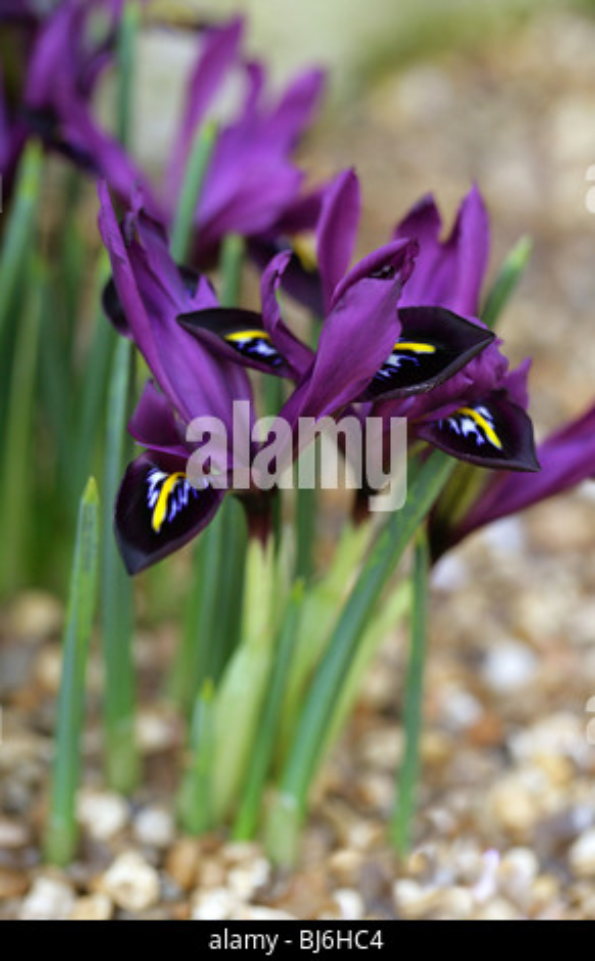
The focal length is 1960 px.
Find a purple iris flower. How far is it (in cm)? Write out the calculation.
Location: (170, 389)
Edges: (138, 201), (174, 548)
Span in the image = √((174 - 138)² + (548 - 201)²) = 349 px
Actual span ≈ 6.2 cm
Depth = focal length · actual span / span in the image = 1960 · 6.2 / 349 = 34.8 cm
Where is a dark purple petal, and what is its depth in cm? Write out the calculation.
Location: (160, 319)
Edges: (101, 187), (225, 422)
Span in the image = √((225 - 101)² + (422 - 187)²) = 266 px
Actual span ≈ 4.8 cm
Depth = focal length · actual span / span in the image = 1960 · 4.8 / 266 = 35.4 cm
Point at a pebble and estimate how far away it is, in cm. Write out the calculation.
Location: (131, 882)
Edges: (117, 857), (150, 906)
Span in the image = √((150 - 117)² + (906 - 857)²) = 59 px
Actual span ≈ 1.2 cm
Depth = focal length · actual span / span in the image = 1960 · 1.2 / 59 = 39.9 cm
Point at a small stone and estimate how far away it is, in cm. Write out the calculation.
Location: (260, 912)
Edges: (234, 914), (293, 914)
Span in the image = 293 - 234 = 59 px
Actual span ≈ 1.2 cm
Depth = focal length · actual span / span in the image = 1960 · 1.2 / 59 = 39.9 cm
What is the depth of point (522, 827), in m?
0.429
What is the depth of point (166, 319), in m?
0.353
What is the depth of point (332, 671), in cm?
38.6
